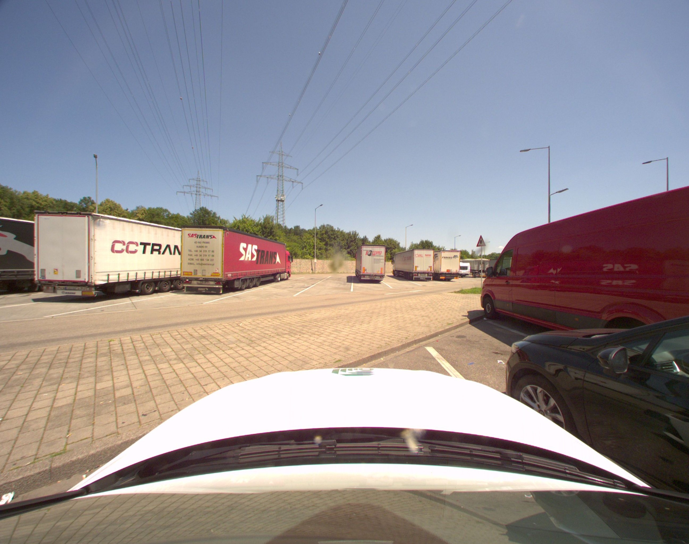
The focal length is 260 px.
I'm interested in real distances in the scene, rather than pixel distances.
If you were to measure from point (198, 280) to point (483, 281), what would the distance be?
51.1 ft

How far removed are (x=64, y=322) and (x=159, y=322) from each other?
122 inches

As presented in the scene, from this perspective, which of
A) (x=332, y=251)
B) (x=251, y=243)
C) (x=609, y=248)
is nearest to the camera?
(x=609, y=248)

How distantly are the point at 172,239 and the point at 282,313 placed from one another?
12337mm

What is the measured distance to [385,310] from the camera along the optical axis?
8888mm

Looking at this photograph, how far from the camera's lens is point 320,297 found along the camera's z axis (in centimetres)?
1469

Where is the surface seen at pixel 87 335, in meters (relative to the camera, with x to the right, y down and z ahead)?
(-6.08, 1.50, 5.99)

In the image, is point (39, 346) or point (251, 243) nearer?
point (39, 346)

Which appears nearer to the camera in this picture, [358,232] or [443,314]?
[443,314]

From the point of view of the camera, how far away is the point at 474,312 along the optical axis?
28.1 ft

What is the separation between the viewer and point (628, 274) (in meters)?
3.68

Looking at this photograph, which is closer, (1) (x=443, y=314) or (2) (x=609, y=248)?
(2) (x=609, y=248)

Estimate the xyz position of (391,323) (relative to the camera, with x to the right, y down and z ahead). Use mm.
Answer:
(1140, 1406, 6970)

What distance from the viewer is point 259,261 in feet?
67.5

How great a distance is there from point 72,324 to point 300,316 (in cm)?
664

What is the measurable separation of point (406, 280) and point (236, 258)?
74.2 feet

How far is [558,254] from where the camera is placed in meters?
5.10

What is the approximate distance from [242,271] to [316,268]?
31.7 meters

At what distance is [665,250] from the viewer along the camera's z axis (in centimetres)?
326

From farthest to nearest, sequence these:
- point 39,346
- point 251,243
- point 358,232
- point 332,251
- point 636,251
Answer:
1. point 358,232
2. point 332,251
3. point 251,243
4. point 39,346
5. point 636,251

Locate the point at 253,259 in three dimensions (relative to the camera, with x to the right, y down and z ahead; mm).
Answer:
(-7252, -852, 19489)

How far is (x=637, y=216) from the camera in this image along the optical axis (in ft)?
12.0

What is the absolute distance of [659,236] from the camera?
334 cm
